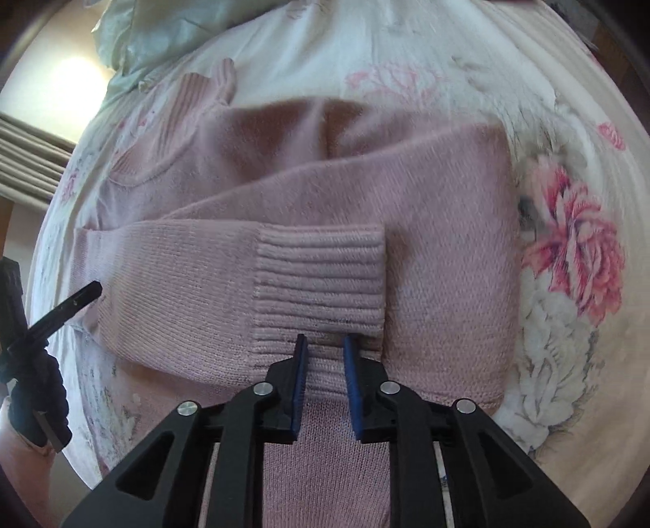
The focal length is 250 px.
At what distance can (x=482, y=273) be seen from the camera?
9.8cm

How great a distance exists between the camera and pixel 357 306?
0.380 feet

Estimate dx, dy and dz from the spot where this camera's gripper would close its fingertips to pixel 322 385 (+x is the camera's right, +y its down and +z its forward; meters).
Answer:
(-0.002, 0.018, -0.012)

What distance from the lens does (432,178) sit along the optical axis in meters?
0.11

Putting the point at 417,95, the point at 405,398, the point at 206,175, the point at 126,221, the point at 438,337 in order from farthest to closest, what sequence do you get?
the point at 126,221
the point at 206,175
the point at 417,95
the point at 438,337
the point at 405,398

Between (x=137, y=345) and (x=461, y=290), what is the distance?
8.44 inches

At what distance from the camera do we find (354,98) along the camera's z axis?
13.5 cm

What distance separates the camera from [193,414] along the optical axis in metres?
0.06

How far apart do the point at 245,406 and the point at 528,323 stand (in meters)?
0.14

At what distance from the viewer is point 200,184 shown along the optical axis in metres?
0.16

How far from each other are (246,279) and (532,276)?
0.16 m

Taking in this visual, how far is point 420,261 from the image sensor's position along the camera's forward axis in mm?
111

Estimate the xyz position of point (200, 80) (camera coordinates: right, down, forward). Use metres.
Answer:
(-0.143, -0.225, 0.191)

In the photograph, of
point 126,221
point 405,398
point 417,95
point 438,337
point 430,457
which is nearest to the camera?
point 430,457

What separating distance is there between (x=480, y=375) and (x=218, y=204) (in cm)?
18.3

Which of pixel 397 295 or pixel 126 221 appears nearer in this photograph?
pixel 397 295

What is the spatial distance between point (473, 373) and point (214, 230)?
164 mm

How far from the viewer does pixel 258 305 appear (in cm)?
13.0

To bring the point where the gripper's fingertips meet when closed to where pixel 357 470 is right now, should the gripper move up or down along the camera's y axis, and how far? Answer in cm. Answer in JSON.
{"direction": "down", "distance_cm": 7.8}

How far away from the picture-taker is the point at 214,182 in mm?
155

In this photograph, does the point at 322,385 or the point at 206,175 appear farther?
the point at 206,175

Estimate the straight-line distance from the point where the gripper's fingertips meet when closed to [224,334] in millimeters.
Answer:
60

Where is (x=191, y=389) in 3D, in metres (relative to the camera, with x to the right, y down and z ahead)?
(-0.097, 0.081, 0.148)

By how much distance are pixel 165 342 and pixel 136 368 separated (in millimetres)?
71

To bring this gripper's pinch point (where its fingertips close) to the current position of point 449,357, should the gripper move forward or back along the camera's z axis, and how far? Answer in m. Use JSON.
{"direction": "back", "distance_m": 0.028}

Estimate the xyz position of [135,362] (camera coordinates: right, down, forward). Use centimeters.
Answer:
(-15.0, 6.8, 14.5)

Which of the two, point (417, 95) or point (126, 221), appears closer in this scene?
point (417, 95)
